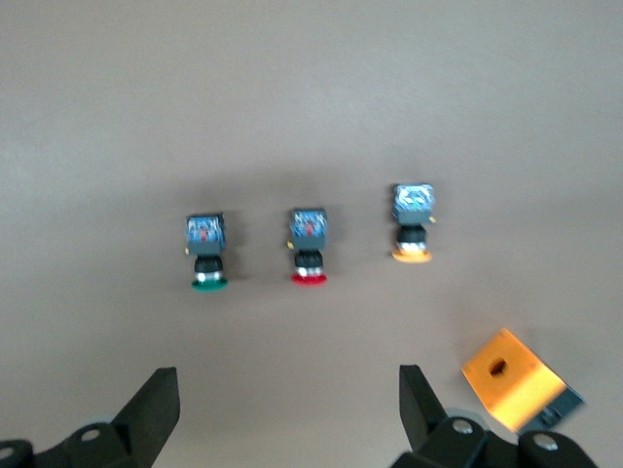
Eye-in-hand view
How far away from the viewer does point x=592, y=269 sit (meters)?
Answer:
0.410 meters
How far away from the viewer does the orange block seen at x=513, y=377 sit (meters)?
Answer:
0.373 meters
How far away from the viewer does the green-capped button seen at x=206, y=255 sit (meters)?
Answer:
0.391 meters
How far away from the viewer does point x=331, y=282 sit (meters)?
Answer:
0.416 meters
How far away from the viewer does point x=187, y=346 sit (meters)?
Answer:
0.436 meters
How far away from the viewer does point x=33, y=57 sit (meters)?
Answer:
0.362 meters
